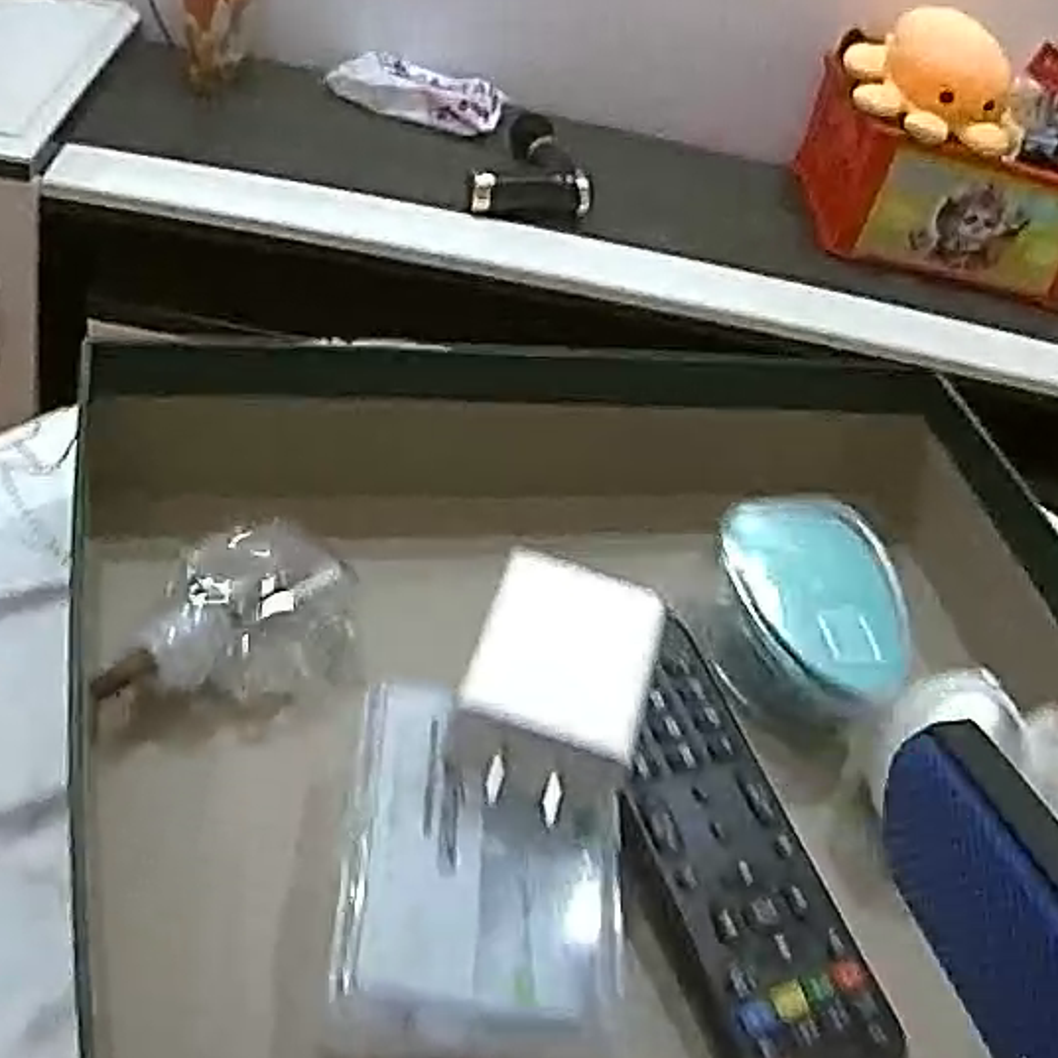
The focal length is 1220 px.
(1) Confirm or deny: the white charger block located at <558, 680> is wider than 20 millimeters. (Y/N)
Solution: Y
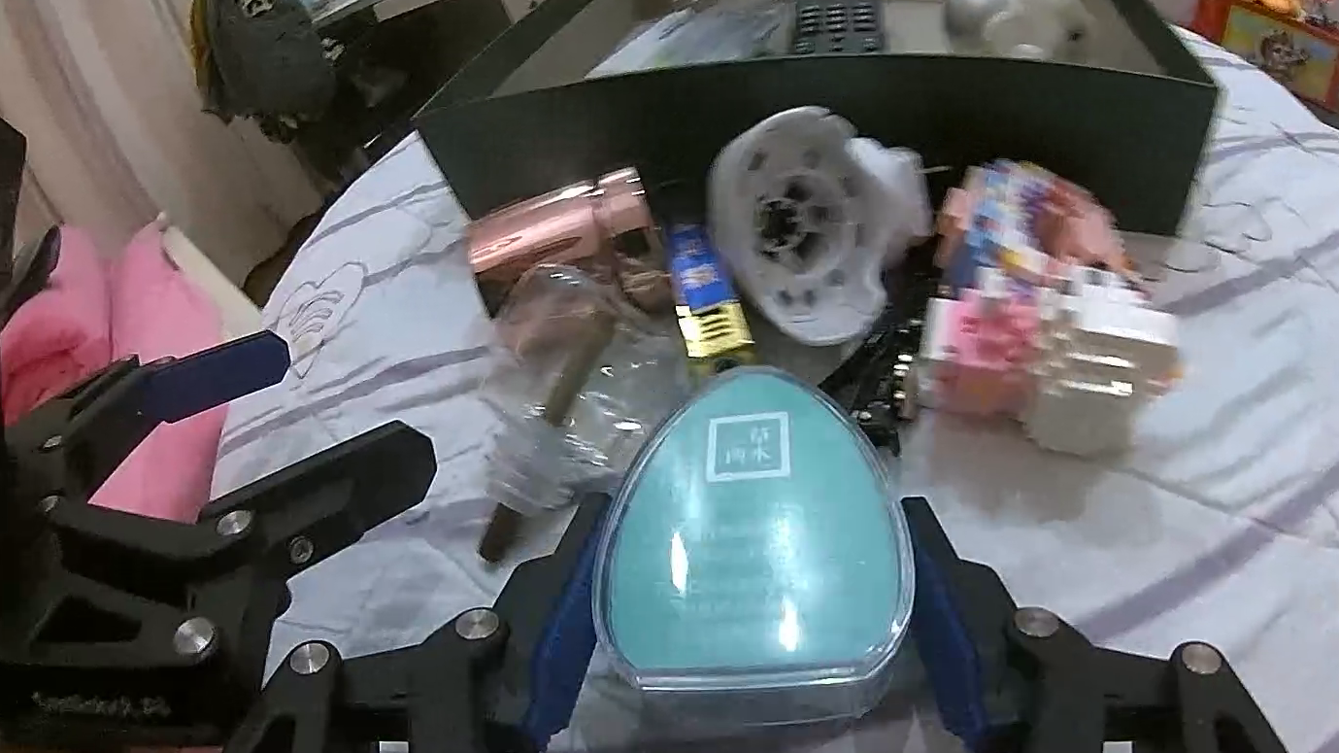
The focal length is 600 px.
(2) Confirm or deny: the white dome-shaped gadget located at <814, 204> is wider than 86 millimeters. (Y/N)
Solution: N
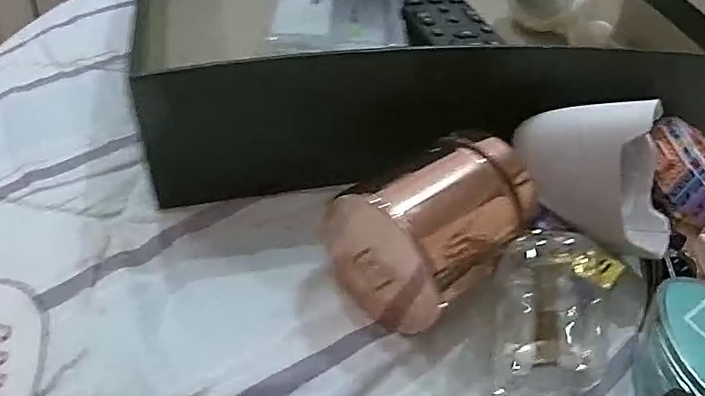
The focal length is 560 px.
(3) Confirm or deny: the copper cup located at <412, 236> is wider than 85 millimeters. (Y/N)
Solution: N
